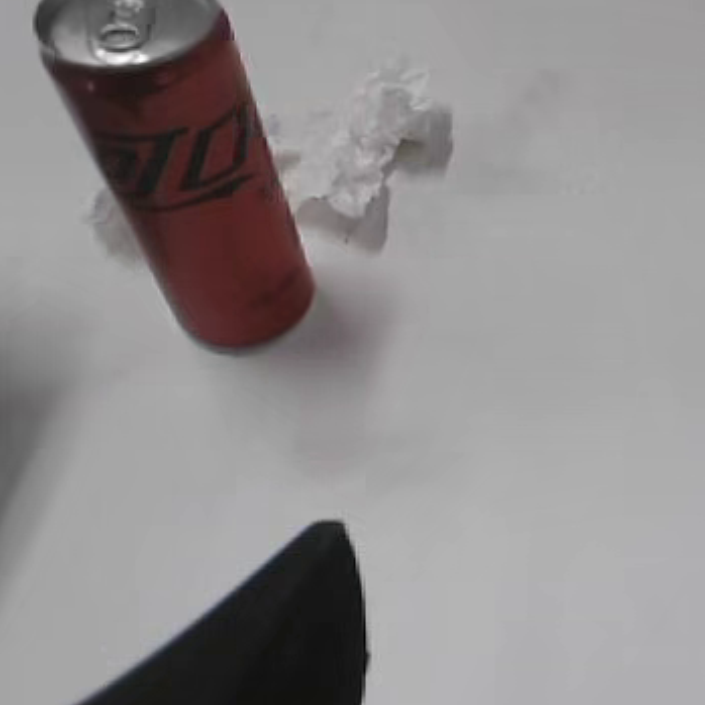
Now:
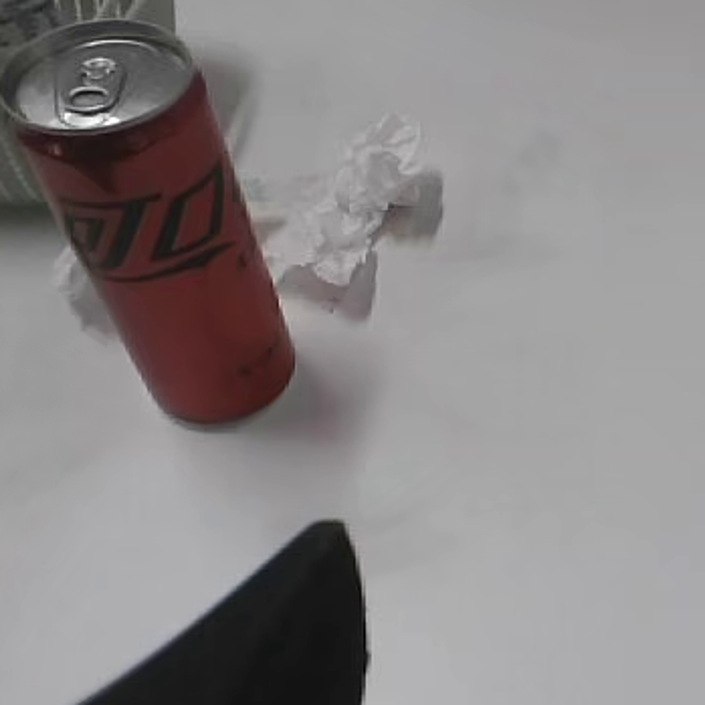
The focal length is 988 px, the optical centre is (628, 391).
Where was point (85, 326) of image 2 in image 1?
[111, 253]
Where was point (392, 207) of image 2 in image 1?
[404, 141]
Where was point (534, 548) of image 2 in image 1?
[539, 470]
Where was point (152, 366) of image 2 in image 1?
[179, 293]
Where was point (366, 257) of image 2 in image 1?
[379, 190]
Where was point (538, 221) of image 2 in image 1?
[545, 157]
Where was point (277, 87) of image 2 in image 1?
[290, 21]
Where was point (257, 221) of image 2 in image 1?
[276, 154]
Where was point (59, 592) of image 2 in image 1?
[97, 503]
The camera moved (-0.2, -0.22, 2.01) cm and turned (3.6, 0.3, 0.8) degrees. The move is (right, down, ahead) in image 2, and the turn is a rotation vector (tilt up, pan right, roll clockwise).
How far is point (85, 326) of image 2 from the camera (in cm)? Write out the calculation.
Same point in image 1: (111, 253)
Lens distortion: small
Corrected for the turn = (111, 253) rotated by (-3.6, -0.3, -0.8) degrees = (106, 323)
Shift in x = 106 - 85 = 21 px
Pixels from centre = 106 - 628 = -522 px
Depth = (focal length * move right - pixels from centre * move ahead) / shift = (988 * (-0.2) - (-522) * 2.01) / 21 = (-197.6 - (-1049.22)) / 21 = 851.62 / 21 = 40.6 cm
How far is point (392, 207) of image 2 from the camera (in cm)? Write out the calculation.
Same point in image 1: (404, 141)
Lens distortion: small
Corrected for the turn = (404, 141) rotated by (-3.6, -0.3, -0.8) degrees = (399, 209)
Shift in x = 399 - 392 = 7 px, too small to triangulate
Depth ≈ 46.8 cm
